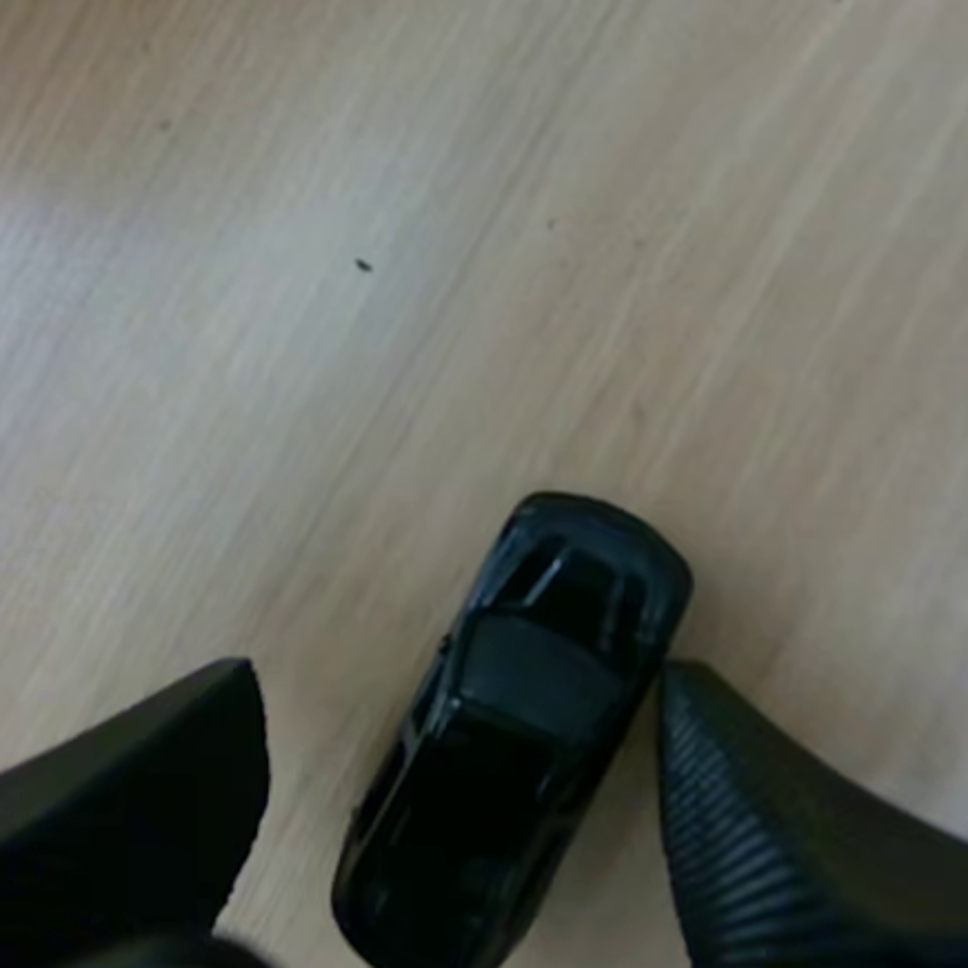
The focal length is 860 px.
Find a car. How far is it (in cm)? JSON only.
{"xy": [467, 820], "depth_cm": 11.5}
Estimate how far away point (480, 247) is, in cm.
13.3
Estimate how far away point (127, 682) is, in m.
0.140
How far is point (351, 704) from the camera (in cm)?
13.4
